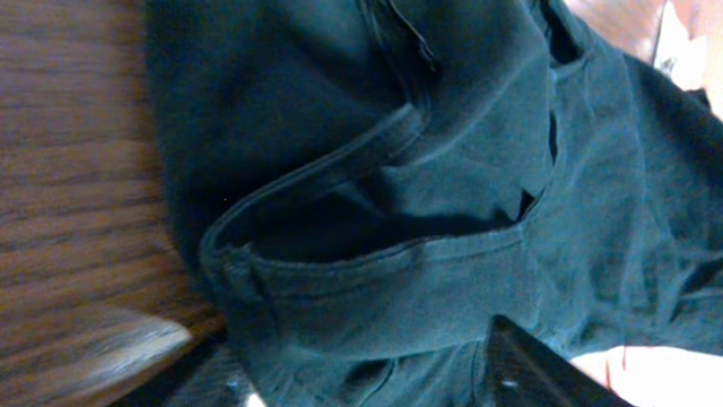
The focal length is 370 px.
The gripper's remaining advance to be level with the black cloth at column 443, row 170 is 41 millimetres.
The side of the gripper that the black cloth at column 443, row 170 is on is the right.
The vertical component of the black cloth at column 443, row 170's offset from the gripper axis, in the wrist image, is 30 millimetres up.
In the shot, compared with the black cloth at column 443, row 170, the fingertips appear lower.
